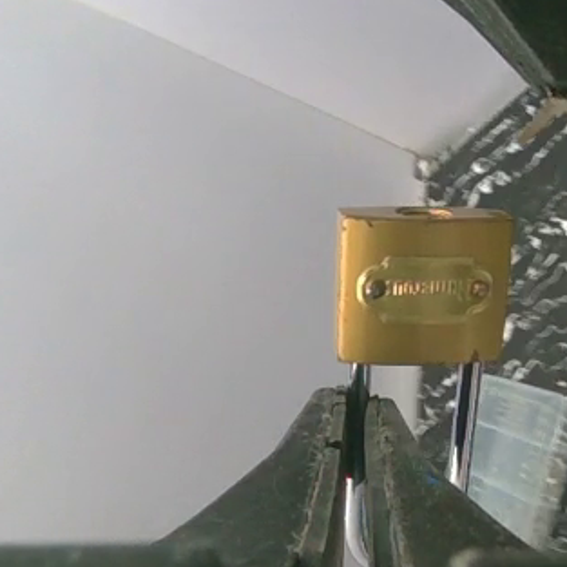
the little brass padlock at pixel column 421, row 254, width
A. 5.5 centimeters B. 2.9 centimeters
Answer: B
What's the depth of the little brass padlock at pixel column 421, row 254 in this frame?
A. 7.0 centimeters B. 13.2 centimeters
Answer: B
